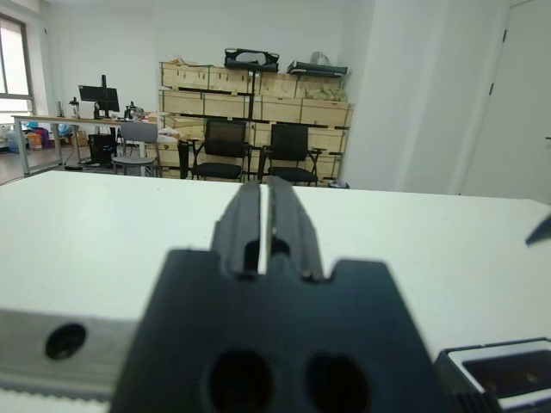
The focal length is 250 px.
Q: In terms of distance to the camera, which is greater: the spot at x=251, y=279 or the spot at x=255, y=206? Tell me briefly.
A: The spot at x=255, y=206, I'd say.
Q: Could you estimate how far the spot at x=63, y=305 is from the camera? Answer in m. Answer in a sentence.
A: The spot at x=63, y=305 sits about 0.221 metres away.
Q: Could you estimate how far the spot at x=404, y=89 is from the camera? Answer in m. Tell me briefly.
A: 2.311 metres, roughly.
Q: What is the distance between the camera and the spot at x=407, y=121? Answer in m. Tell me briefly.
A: Around 2.404 metres.
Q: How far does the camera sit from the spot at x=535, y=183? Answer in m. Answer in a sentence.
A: The depth is 1.708 metres.
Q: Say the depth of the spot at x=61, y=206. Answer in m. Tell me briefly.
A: 0.431 metres from the camera.
